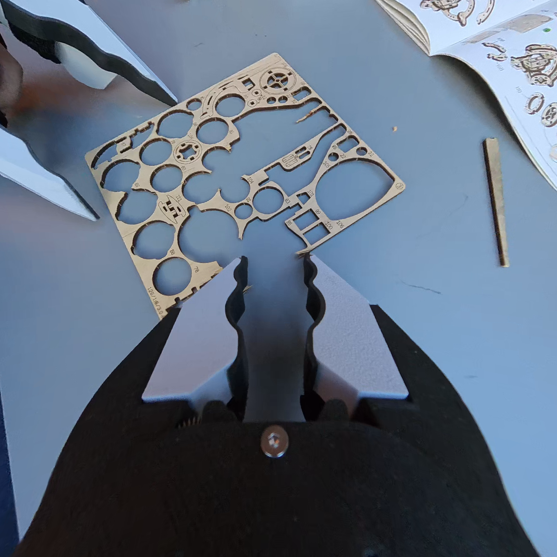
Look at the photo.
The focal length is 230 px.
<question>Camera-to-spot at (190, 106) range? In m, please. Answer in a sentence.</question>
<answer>From the viewpoint of this photo, the spot at (190, 106) is 0.194 metres away.</answer>
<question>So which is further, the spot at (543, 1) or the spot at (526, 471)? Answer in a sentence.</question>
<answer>Given the spot at (543, 1) and the spot at (526, 471), the farther one from the lens is the spot at (543, 1).</answer>
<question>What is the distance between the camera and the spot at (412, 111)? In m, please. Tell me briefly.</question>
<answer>The depth at the spot at (412, 111) is 0.179 metres.</answer>
